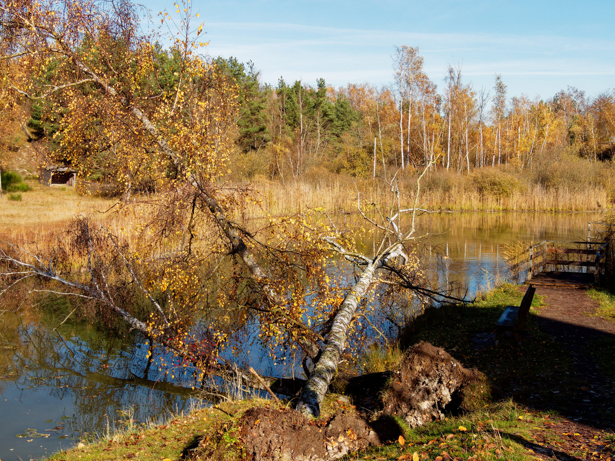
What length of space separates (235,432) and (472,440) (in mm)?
2260

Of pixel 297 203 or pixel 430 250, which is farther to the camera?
pixel 297 203

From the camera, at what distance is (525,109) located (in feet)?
192

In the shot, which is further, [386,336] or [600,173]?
[600,173]

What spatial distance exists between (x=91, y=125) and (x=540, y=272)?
44.4 feet

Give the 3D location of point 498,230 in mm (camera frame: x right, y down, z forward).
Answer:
(10615, 0, 25693)

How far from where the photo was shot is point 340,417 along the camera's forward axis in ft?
16.2

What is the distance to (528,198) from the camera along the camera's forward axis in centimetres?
3420

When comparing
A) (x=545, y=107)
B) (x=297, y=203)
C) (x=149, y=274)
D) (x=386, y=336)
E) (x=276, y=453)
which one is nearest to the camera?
(x=276, y=453)

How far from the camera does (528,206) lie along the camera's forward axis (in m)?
34.0

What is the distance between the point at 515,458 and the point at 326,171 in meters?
39.6

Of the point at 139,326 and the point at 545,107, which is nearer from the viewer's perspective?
the point at 139,326

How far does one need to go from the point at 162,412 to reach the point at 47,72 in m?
8.59

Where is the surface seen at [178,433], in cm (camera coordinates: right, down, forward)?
(-155, 246, 561)

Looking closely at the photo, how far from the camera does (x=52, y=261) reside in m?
11.5

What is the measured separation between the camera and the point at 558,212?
3267 cm

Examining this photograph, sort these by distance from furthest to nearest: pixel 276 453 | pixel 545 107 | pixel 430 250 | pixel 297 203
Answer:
pixel 545 107, pixel 297 203, pixel 430 250, pixel 276 453

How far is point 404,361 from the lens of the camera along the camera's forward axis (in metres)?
5.94

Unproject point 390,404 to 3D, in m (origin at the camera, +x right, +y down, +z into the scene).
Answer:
(1.02, 2.14, 5.69)

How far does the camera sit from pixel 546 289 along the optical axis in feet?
41.2

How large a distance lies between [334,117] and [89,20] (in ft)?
147

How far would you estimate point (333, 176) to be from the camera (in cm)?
3972

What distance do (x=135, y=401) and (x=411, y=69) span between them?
36.4 metres
